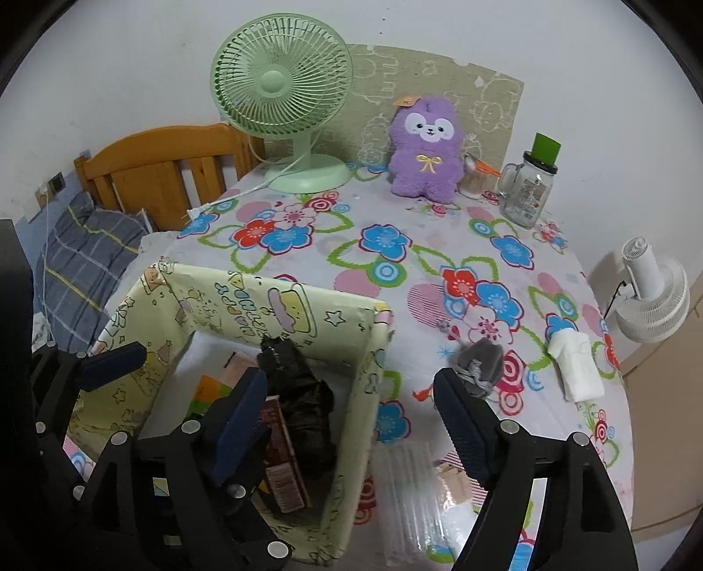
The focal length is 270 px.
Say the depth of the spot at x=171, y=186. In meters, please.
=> Approx. 0.647m.
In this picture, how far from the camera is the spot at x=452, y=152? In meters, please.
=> Approx. 0.409m.
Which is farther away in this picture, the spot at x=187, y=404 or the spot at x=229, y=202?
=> The spot at x=229, y=202.
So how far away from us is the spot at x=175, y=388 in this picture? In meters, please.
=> Approx. 0.206m.
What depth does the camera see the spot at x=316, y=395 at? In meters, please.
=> Approx. 0.178m.
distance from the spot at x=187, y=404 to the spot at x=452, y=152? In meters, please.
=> Approx. 0.532m.
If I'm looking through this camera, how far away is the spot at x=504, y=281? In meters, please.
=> Approx. 0.329m.
